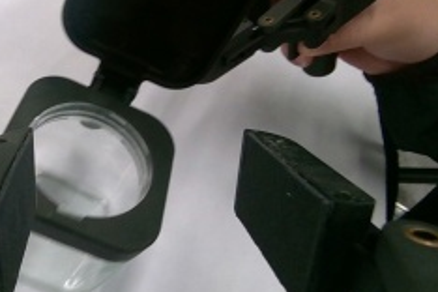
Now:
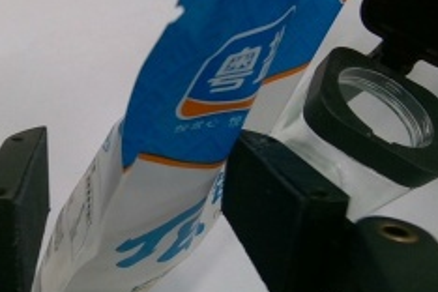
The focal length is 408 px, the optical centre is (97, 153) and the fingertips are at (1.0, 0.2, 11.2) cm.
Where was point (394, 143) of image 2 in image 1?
[87, 216]
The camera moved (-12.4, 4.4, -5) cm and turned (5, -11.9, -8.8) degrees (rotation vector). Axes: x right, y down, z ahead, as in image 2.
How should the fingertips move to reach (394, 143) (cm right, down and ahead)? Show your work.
In image 1: (87, 216)
Lens distortion: small
Corrected for the turn = (87, 216) rotated by (-5, 11.9, 8.8) degrees = (160, 258)
Shift in x = 160 − 394 = -234 px
Pixels from centre = 160 − 97 = 63 px
Depth = (focal length × move right − pixels from centre × move ahead) ÷ shift = (408 × (-12.4) − 63 × (-5)) ÷ (-234) = (-5059.2 − (-315)) ÷ (-234) = -4744.2 ÷ (-234) = 20.3 cm
Right of the camera = (x − centre x) × depth ÷ focal length = (394 − 97) × 20.3 ÷ 408 = 14.8 cm
Down from the camera = (y − centre y) × depth ÷ focal length = (143 − 153) × 20.3 ÷ 408 = -0.5 cm
From the fingertips = (right, down, depth) − fingertips = (14.8, -0.5, 20.3) − (1.0, 0.2, 11.2) = (13.8, -0.7, 9.1) cm
Between the fingers? no
